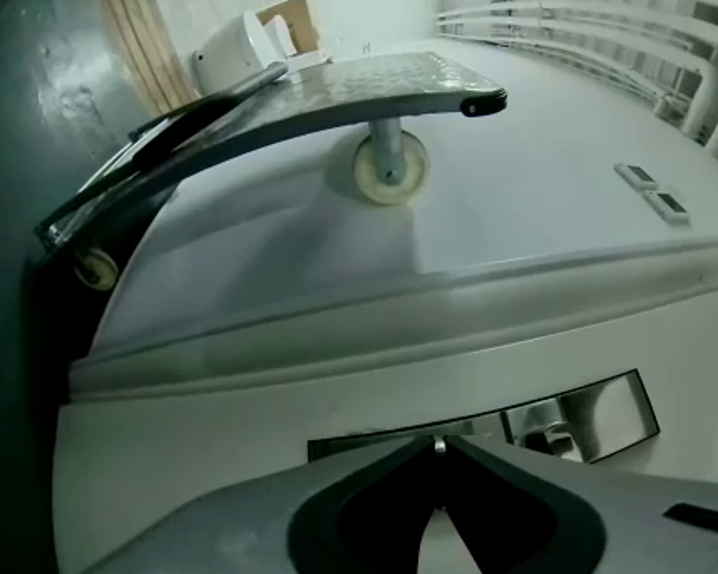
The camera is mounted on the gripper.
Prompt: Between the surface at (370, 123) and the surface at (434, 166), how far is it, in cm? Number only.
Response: 22.9

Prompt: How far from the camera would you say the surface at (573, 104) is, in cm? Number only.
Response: 63.2

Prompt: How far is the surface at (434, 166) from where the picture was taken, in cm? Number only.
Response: 49.6

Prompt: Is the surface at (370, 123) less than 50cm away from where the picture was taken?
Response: yes

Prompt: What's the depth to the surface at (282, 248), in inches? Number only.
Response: 18.2

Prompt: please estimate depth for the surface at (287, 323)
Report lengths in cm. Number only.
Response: 32.3

